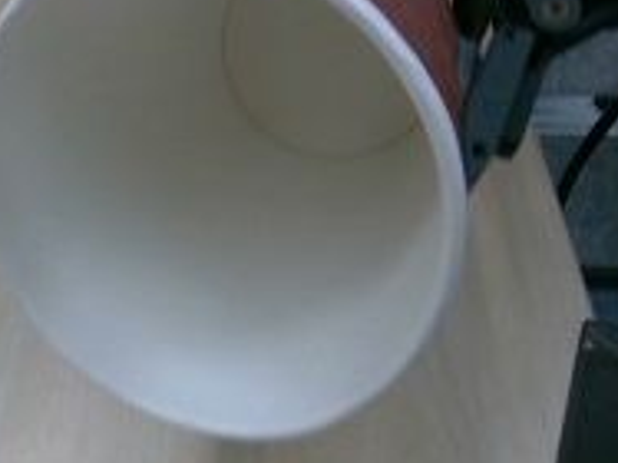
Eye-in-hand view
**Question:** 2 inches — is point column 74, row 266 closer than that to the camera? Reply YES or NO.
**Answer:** NO

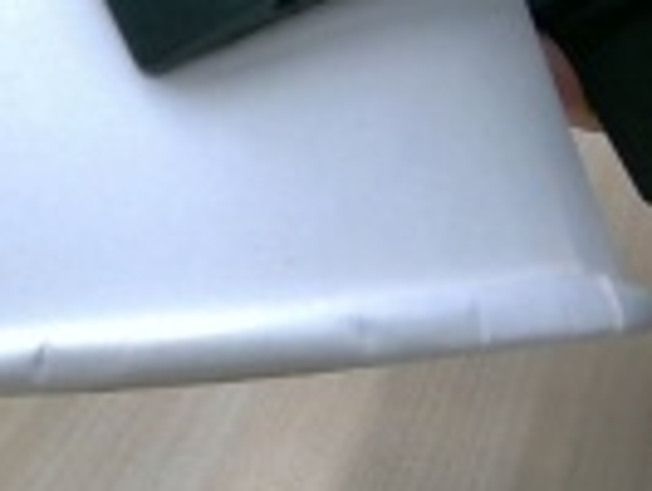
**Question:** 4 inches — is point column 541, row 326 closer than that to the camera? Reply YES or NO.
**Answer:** YES

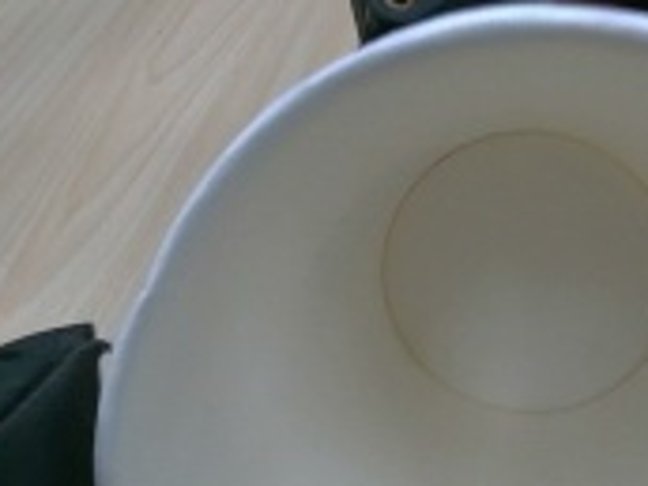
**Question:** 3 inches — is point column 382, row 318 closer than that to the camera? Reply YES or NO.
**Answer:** NO

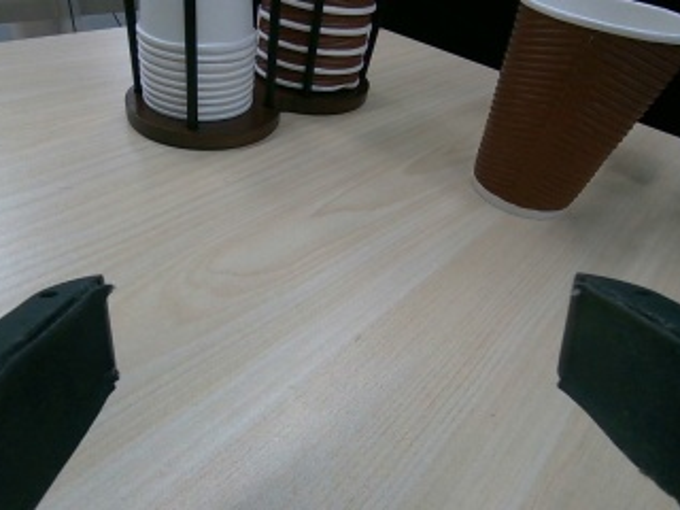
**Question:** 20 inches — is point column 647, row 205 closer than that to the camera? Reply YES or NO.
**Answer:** YES

